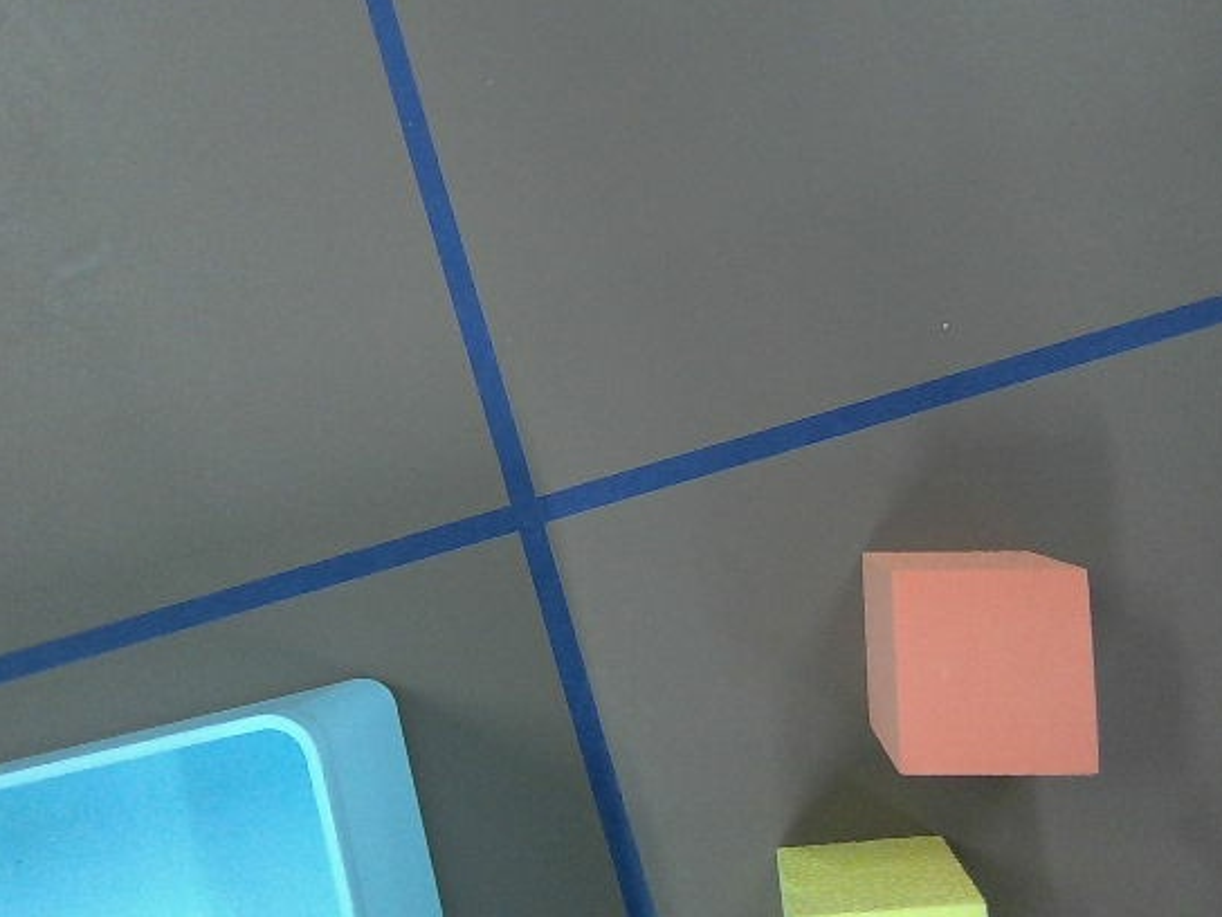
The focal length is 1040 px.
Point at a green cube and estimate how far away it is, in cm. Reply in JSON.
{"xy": [892, 877], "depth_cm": 34.6}
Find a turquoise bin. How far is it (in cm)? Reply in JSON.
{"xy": [268, 810], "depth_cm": 38.6}
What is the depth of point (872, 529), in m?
0.38
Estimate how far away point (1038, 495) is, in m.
0.38
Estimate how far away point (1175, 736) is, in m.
0.37
